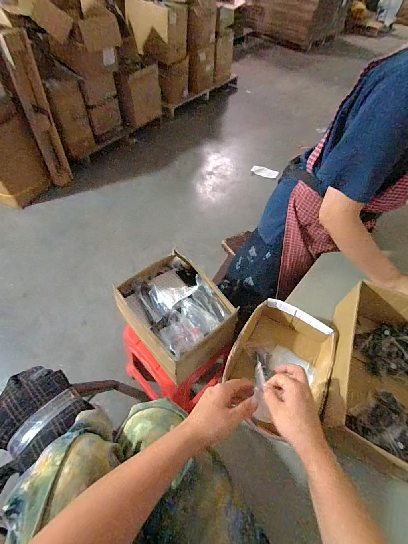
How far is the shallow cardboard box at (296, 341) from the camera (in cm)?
56.1
